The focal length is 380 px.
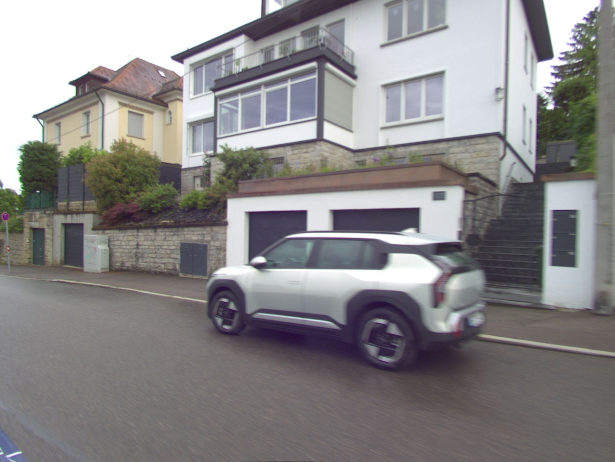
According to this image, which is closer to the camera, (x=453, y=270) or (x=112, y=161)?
(x=453, y=270)

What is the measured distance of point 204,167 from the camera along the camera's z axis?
20401 mm

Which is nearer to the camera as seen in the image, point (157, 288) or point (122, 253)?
point (157, 288)

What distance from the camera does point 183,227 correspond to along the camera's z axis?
1372 cm

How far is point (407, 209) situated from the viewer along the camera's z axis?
922 centimetres

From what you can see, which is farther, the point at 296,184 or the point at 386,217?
the point at 296,184

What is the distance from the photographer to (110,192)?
16905 mm

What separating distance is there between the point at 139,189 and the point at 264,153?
7235mm

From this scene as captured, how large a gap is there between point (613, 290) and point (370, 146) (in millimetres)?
10442

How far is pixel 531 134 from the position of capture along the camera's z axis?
20556 mm

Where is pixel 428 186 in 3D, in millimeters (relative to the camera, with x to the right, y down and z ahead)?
(2690, -975, 8736)

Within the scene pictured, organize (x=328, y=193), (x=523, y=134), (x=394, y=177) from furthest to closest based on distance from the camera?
(x=523, y=134), (x=328, y=193), (x=394, y=177)

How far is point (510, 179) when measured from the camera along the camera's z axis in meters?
15.4

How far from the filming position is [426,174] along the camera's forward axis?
897 cm

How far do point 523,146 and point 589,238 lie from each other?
1251 cm

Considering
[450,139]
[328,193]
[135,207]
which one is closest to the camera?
[328,193]

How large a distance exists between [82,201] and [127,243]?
5071 millimetres

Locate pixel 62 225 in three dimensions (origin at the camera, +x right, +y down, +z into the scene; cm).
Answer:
(-1312, -30, 1985)

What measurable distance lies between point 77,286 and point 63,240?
9182mm

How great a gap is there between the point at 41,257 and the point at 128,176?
955cm

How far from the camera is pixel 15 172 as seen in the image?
23.1 m

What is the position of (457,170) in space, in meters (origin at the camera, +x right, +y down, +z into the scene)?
(3.81, -1.50, 10.01)

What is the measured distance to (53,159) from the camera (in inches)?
926
